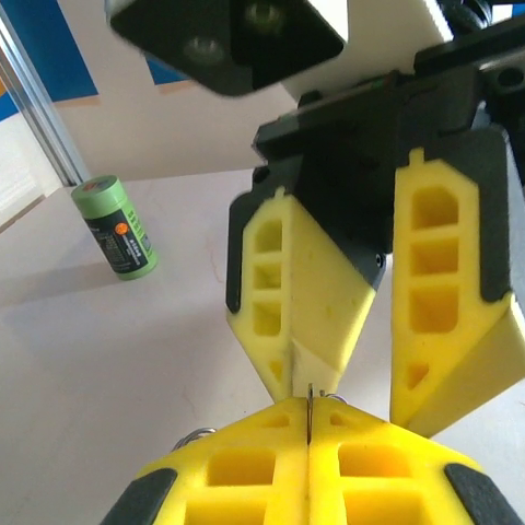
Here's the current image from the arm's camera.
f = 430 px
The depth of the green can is 42.5 centimeters.
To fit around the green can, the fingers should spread 4.8 centimeters.
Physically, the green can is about 11.3 centimeters in length.
